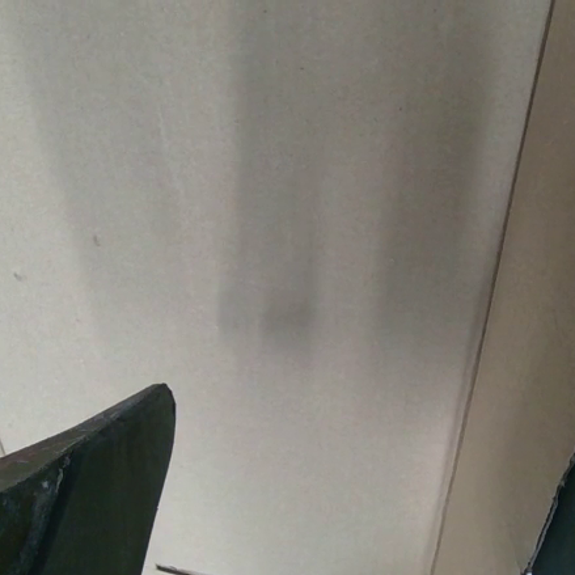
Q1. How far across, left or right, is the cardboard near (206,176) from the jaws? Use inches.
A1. 1.4 in left, more or less.

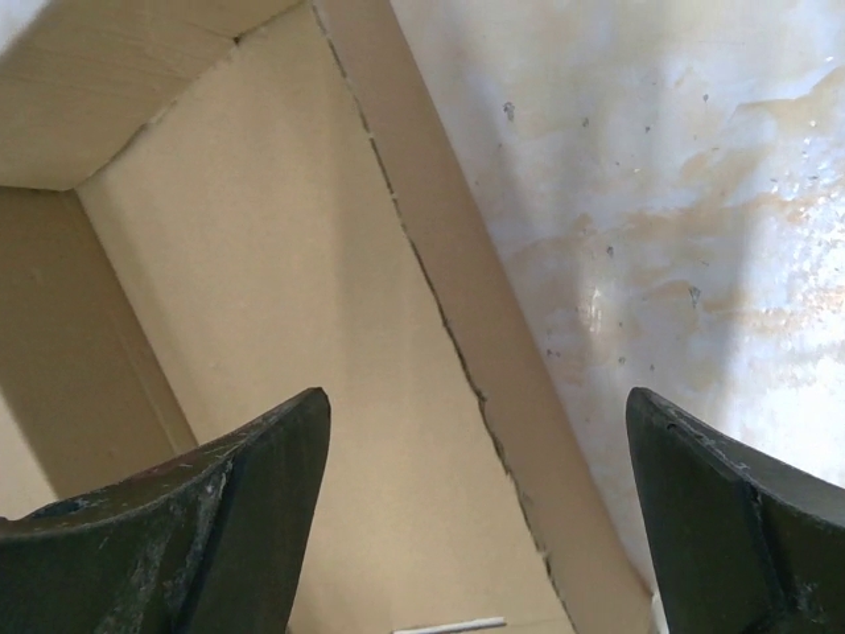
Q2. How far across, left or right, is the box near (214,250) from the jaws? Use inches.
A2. 4.5 in left, more or less.

